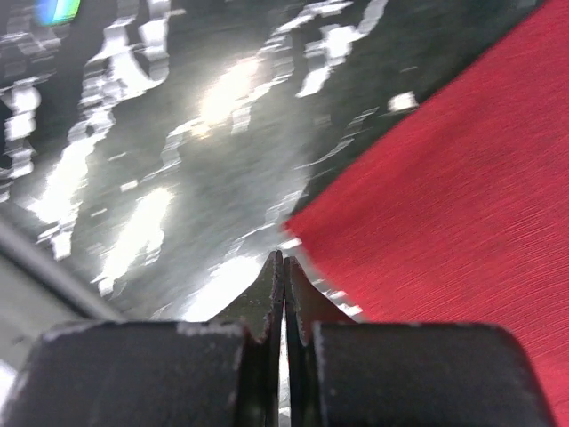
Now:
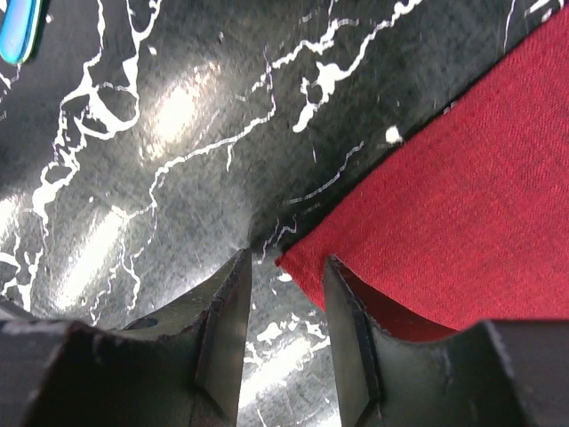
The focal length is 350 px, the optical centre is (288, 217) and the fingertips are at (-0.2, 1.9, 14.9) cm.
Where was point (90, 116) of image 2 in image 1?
[110, 78]
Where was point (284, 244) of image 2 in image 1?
[296, 207]
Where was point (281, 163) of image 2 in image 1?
[295, 125]
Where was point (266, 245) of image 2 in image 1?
[278, 207]
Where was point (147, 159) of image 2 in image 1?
[168, 118]
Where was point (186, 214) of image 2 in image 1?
[205, 173]
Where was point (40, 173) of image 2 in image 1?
[67, 132]
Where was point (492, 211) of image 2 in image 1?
[507, 185]
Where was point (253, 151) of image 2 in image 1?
[267, 114]
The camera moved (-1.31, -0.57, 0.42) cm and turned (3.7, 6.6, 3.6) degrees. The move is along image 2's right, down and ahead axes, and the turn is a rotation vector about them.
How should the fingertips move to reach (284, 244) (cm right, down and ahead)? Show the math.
Match in image 1: (296, 207)
Lens distortion: small
Corrected for the turn = (296, 207) rotated by (-3.7, -6.6, -3.6) degrees = (256, 230)
Parallax in x = 256 − 284 = -28 px
Pixels from centre = 256 − 288 = -32 px
Depth = (focal length × move right − pixels from centre × move ahead) / parallax = (350 × (-1.31) − (-32) × 0.42) / (-28) = (-458.5 − (-13.44)) / (-28) = -445.06 / (-28) = 15.9 cm
Right of the camera = (x − centre x) × depth / focal length = (284 − 288) × 15.9 / 350 = -0.2 cm
Down from the camera = (y − centre y) × depth / focal length = (244 − 217) × 15.9 / 350 = 1.2 cm
Offset = (right, down, depth) − fingertips = (-0.2, 1.2, 15.9) − (-0.2, 1.9, 14.9) = (0.0, -0.7, 1.0) cm
Between the fingers? maybe
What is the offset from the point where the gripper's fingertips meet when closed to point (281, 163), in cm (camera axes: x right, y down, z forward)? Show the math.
Match in image 1: (295, 125)
Lens distortion: small
Corrected for the turn = (295, 125) rotated by (-3.7, -6.6, -3.6) degrees = (250, 149)
Parallax in x = 250 − 281 = -31 px
Pixels from centre = 250 − 288 = -38 px
Depth = (focal length × move right − pixels from centre × move ahead) / parallax = (350 × (-1.31) − (-38) × 0.42) / (-31) = (-458.5 − (-15.96)) / (-31) = -442.54 / (-31) = 14.3 cm
Right of the camera = (x − centre x) × depth / focal length = (281 − 288) × 14.3 / 350 = -0.3 cm
Down from the camera = (y − centre y) × depth / focal length = (163 − 217) × 14.3 / 350 = -2.2 cm
Offset = (right, down, depth) − fingertips = (-0.3, -2.2, 14.3) − (-0.2, 1.9, 14.9) = (-0.1, -4.1, -0.6) cm
Between the fingers? no
